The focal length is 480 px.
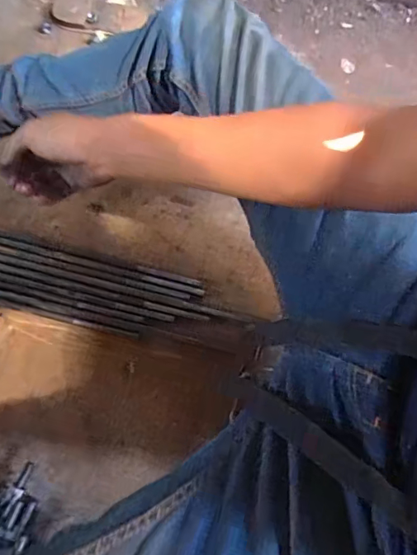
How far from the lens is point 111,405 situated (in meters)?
0.72

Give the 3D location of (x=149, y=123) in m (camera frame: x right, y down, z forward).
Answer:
(-0.050, -0.133, 0.399)

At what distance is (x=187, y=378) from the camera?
28.19 inches

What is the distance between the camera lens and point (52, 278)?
0.73 meters

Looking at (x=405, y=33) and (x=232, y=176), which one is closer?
(x=232, y=176)

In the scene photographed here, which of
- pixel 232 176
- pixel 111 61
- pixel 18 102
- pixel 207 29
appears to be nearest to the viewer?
pixel 232 176

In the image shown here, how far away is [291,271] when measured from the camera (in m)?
0.46

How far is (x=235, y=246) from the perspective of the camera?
2.447 feet

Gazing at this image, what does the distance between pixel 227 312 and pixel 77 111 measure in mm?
357

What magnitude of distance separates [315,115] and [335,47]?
542 mm

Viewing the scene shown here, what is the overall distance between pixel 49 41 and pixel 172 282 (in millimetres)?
488

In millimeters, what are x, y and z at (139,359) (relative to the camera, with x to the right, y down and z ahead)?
(-102, 116, 725)

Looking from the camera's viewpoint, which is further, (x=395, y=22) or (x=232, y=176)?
(x=395, y=22)

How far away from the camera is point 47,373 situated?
0.73 meters

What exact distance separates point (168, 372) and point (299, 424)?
1.115 feet

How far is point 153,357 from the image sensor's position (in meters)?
0.72

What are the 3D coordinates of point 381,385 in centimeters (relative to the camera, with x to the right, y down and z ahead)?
(13.1, 8.0, 37.9)

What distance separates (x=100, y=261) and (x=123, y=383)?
184 mm

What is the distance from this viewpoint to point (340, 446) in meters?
0.39

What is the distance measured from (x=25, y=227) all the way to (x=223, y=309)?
1.103 ft

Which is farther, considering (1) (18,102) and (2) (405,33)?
(2) (405,33)

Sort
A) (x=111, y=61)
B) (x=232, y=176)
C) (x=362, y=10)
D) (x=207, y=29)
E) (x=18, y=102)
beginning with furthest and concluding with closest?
(x=362, y=10), (x=18, y=102), (x=111, y=61), (x=207, y=29), (x=232, y=176)

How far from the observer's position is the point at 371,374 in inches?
15.19
